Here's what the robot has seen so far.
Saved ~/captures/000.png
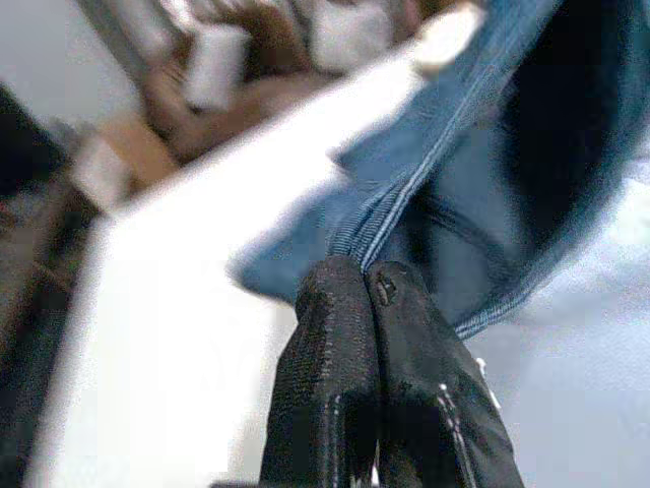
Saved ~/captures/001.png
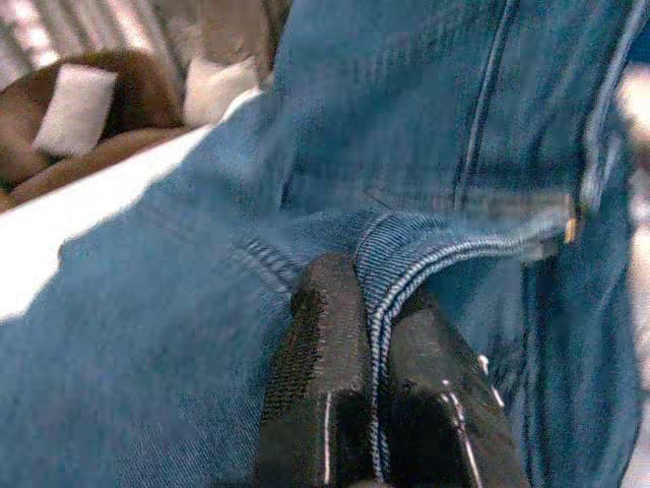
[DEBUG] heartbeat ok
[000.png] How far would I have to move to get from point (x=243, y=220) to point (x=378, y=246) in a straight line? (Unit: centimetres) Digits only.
37.4
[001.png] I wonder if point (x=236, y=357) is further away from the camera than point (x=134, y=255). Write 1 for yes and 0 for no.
0
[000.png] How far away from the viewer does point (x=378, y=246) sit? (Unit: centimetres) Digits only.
10.1
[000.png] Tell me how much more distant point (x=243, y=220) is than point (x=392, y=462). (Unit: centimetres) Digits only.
39.6
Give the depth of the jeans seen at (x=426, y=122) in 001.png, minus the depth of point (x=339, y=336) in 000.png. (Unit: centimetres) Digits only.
6.7
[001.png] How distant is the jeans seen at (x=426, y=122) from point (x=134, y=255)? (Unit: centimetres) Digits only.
11.3
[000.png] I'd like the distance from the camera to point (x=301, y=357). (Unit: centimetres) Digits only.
6.4
